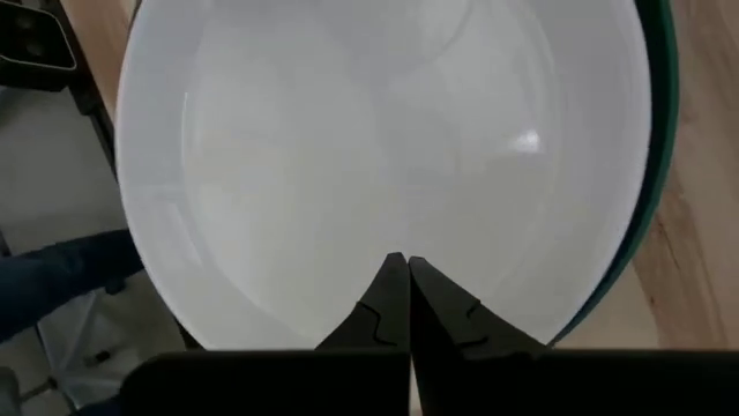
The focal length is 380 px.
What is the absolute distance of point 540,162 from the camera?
16.7cm

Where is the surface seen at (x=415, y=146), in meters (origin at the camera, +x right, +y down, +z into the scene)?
(0.021, -0.033, 0.192)

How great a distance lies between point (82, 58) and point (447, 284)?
0.307 m

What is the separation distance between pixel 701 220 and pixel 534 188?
2.83 inches

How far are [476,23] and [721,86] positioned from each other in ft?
0.338

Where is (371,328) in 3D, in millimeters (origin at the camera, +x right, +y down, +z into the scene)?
(0, 20, 64)

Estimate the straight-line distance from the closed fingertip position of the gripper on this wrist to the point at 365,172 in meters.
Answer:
0.102

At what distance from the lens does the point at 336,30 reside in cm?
19.2

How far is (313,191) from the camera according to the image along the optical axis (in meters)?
0.212

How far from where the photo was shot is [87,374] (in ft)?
4.637

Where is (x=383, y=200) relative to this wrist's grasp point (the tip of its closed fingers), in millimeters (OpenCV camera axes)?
(-5, -23, 92)

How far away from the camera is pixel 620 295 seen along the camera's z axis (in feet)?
0.578

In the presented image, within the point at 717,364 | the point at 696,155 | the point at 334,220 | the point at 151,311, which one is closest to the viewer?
the point at 717,364

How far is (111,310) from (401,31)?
5.183 ft

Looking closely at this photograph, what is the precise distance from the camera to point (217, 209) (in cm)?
22.0

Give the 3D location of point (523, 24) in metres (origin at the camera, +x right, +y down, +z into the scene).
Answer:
(0.065, -0.080, 0.160)

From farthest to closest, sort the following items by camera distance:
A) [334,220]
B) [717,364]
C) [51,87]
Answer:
[51,87], [334,220], [717,364]

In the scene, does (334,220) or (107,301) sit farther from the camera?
(107,301)

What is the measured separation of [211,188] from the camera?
0.220 metres

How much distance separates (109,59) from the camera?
0.257m

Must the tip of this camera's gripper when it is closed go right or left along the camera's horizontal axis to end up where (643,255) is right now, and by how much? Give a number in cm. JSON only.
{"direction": "right", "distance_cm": 11.3}

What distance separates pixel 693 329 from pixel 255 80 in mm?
249

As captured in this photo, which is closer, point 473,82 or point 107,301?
point 473,82

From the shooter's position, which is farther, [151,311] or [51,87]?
[151,311]

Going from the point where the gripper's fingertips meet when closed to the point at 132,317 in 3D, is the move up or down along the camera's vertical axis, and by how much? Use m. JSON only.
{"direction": "down", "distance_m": 0.362}

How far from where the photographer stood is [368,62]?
0.192 meters

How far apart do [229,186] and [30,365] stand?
6.335ft
